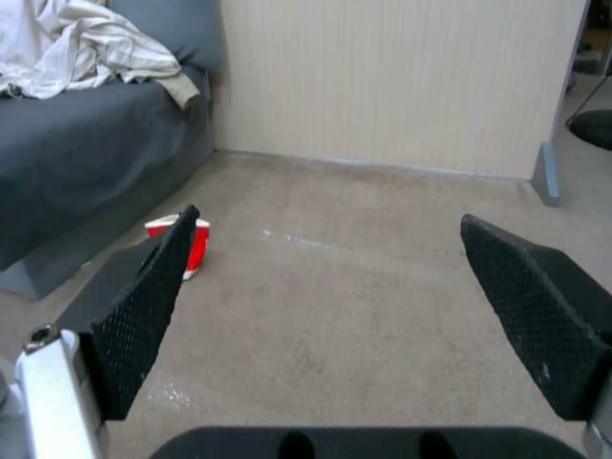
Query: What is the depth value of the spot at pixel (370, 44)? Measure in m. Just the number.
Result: 1.001
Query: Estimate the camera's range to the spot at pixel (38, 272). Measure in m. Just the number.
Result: 0.687
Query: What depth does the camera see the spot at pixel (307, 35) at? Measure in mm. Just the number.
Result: 1040
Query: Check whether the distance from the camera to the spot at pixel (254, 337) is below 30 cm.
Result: no
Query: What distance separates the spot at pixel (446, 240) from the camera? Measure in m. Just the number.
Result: 0.818
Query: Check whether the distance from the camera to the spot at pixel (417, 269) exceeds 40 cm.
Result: yes
